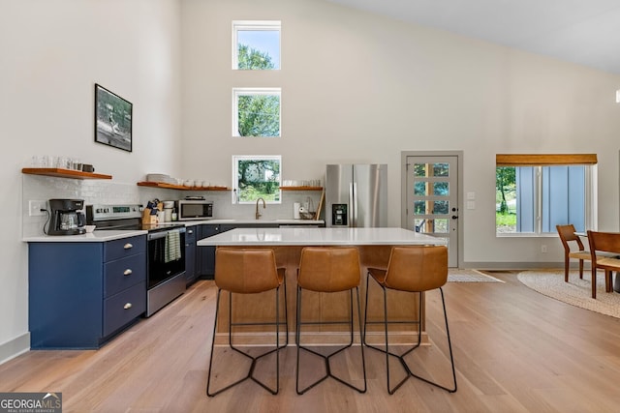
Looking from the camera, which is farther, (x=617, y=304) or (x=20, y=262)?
(x=617, y=304)

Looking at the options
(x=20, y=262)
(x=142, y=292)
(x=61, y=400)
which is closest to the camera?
(x=61, y=400)

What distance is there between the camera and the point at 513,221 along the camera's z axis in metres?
5.27

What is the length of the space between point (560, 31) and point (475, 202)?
2.86 m

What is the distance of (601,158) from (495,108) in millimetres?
1994

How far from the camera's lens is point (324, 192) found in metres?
5.08

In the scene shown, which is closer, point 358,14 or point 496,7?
point 496,7

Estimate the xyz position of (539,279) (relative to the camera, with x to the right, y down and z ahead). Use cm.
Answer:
(352, 112, 443)

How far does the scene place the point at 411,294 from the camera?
2398 millimetres

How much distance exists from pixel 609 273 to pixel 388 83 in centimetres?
419

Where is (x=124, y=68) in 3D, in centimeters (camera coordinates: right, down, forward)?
(-231, -172, 358)

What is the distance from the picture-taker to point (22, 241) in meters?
2.24

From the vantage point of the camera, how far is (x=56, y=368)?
2043 millimetres

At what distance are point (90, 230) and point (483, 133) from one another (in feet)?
19.4

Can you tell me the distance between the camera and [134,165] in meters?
3.85

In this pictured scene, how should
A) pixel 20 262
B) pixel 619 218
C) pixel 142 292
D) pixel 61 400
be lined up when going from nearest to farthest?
pixel 61 400
pixel 20 262
pixel 142 292
pixel 619 218

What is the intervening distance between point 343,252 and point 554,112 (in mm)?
5598

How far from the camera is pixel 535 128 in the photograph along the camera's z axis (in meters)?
5.13

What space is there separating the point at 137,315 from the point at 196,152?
3191 millimetres

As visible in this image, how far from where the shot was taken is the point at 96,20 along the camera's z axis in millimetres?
3072

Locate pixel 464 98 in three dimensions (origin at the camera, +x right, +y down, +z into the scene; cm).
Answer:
(278, -195, 518)

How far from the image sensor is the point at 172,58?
15.9 ft
